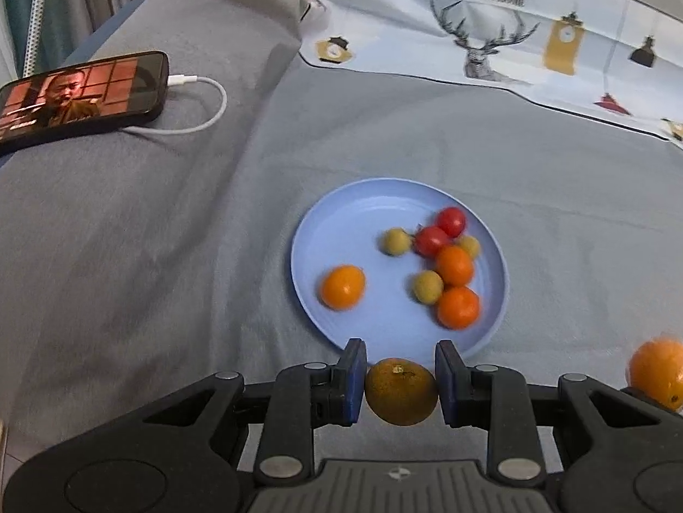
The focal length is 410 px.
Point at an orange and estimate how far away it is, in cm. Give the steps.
Location: (458, 308)
Opposite edges: (437, 308), (479, 308)
Size in the image = 479 - 437 = 42 px
Real size ≈ 3.6 cm
Distance from the camera = focal length · real size / size in the image = 410 · 3.6 / 42 = 35.1 cm
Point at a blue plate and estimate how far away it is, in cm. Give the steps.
Location: (343, 229)
Opposite edges: (291, 262), (509, 282)
Size in the image = √((509 - 291)² + (282 - 262)²) = 219 px
Real size ≈ 19.2 cm
Distance from the camera = focal length · real size / size in the image = 410 · 19.2 / 219 = 35.9 cm
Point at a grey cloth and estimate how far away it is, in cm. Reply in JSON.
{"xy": [134, 263], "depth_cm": 20.6}
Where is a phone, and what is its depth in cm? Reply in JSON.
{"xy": [109, 94], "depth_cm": 20.5}
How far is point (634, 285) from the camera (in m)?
0.414
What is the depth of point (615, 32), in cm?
56.3
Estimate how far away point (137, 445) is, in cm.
5.7
